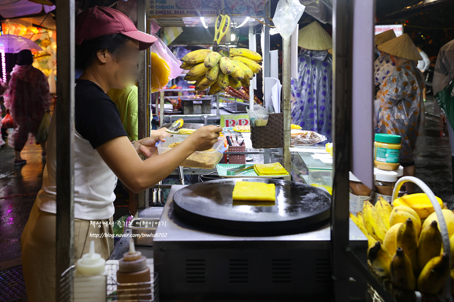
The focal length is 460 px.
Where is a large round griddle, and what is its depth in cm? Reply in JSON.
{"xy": [252, 213], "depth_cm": 107.1}
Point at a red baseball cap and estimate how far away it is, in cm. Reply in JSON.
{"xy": [108, 26], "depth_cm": 132.7}
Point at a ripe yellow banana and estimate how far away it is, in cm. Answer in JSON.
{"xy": [409, 243], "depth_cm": 102.2}
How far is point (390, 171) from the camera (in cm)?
160.3
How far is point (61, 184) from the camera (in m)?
0.982
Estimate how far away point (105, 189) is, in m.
1.384
